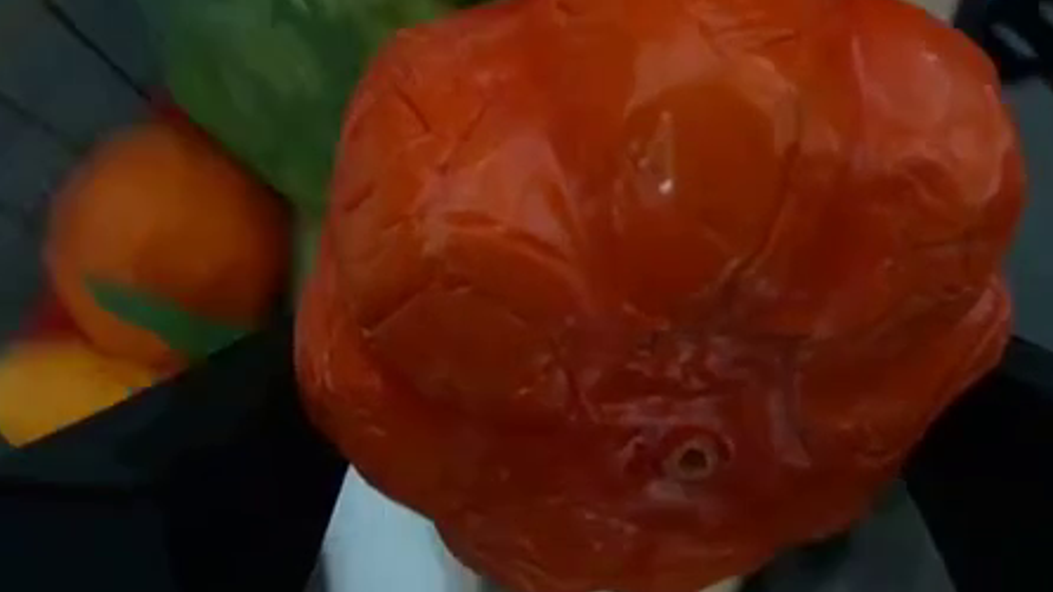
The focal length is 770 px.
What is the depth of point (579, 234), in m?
0.064
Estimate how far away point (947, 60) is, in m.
0.066
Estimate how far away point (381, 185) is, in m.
0.069
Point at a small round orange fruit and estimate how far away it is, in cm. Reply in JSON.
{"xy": [166, 225], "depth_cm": 22.7}
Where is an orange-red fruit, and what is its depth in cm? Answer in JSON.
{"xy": [655, 303], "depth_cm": 6.4}
